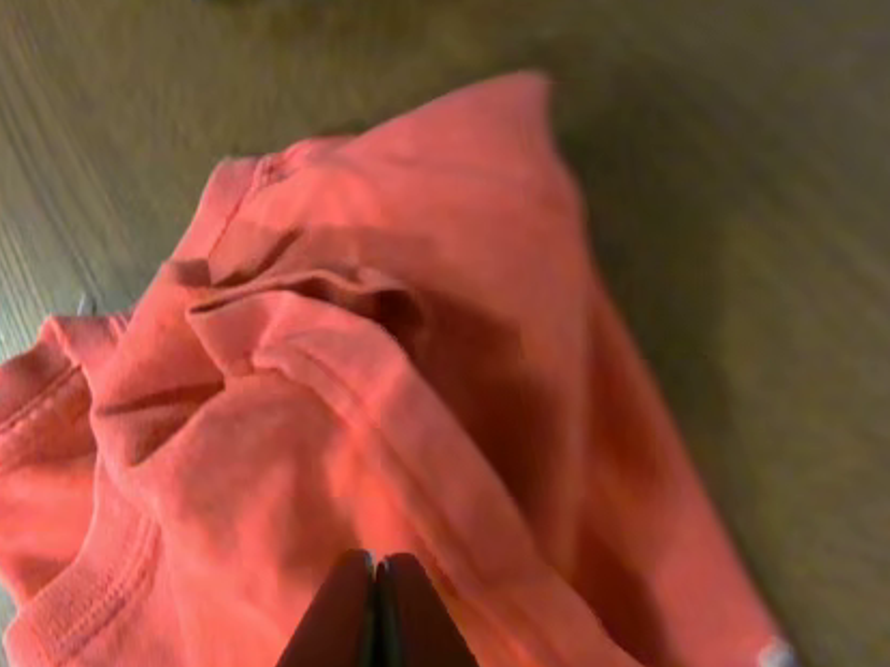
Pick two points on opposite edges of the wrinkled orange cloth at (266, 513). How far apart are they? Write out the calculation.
Actual size: about 17.2 cm
Edge pixels: (12, 593), (654, 392)
Size in pixels = sqrt((654 - 12)^2 + (593 - 392)^2) = 673 px
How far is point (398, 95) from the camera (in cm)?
22.2
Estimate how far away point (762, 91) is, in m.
0.193
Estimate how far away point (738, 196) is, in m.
0.186
